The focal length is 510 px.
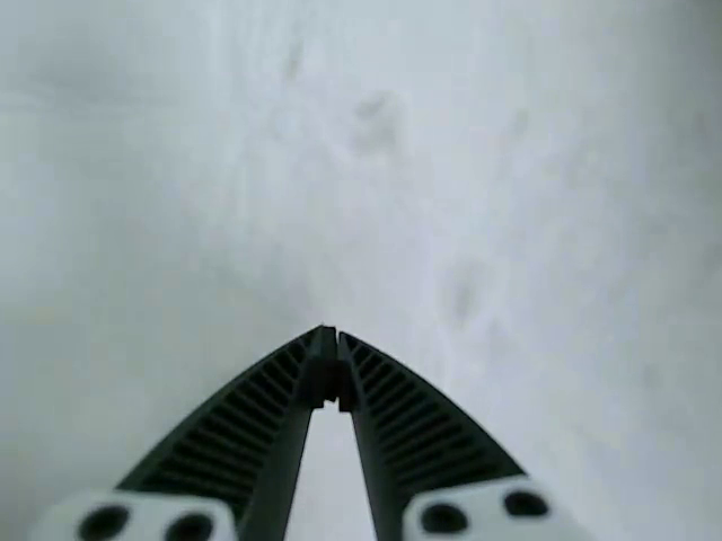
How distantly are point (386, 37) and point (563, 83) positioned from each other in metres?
0.057

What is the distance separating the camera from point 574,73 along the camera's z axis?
0.158 metres

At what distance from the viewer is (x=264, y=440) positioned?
95 mm

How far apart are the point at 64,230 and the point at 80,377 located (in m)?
0.048

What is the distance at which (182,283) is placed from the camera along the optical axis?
16.1 centimetres

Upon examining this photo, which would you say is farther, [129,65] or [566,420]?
[129,65]

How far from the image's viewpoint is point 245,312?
0.159m

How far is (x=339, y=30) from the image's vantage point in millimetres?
165

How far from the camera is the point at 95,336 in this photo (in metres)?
0.162

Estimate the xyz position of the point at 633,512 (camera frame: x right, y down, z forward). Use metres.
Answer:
(0.077, 0.069, 0.144)

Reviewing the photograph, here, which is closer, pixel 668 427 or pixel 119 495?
pixel 119 495

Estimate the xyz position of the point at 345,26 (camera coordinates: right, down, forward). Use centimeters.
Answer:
(-0.5, -7.9, 16.5)

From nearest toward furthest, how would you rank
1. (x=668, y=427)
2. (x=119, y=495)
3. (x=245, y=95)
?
(x=119, y=495)
(x=668, y=427)
(x=245, y=95)

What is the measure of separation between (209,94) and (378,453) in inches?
5.09

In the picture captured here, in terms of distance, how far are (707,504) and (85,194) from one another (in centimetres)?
21.0

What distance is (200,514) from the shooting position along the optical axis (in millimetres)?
72

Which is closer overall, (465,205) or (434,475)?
(434,475)

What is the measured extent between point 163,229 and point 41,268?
4.2 centimetres

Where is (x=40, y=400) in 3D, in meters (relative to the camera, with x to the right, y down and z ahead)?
(-0.101, 0.042, 0.162)

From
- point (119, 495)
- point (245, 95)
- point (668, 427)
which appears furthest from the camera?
point (245, 95)

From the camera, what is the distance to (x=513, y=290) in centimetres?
15.3

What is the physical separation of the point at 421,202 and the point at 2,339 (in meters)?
0.141

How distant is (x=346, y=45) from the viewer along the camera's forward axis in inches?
6.49
